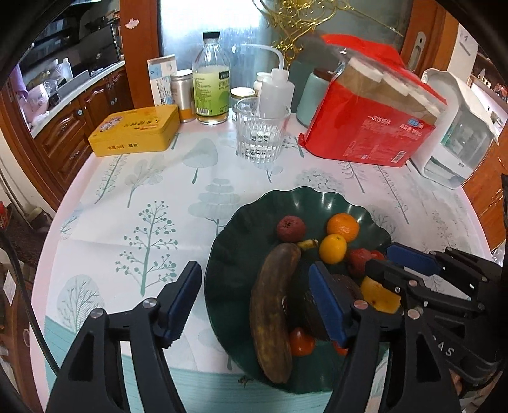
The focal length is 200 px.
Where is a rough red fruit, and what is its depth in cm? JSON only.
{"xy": [291, 228], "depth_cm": 21.2}
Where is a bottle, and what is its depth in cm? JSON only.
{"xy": [210, 66], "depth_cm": 27.4}
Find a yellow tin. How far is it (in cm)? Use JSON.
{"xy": [145, 129], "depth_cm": 27.7}
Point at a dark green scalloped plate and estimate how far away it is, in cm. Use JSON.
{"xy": [240, 248], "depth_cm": 21.1}
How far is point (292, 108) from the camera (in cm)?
44.3
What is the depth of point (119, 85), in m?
1.10
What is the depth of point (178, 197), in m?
0.26
